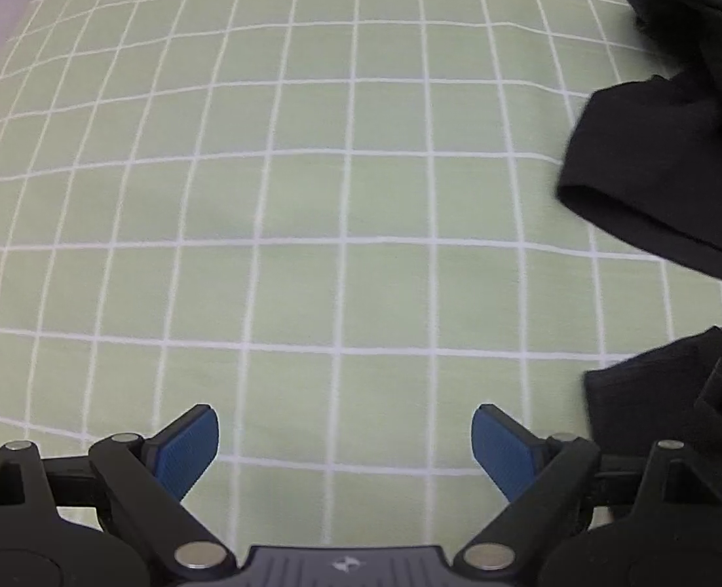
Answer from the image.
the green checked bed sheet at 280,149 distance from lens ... 10.2 in
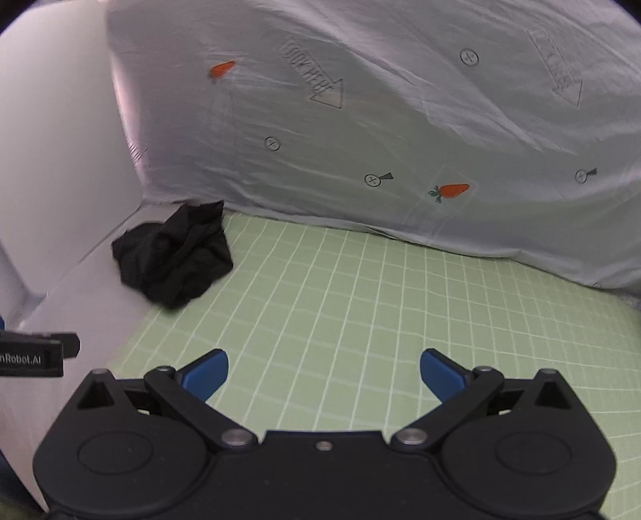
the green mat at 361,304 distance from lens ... 17.5 in
